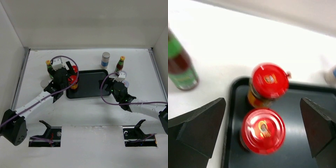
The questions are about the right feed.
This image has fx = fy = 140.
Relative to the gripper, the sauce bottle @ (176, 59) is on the left.
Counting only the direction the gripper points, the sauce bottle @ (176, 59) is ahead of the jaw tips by 3.8 inches.
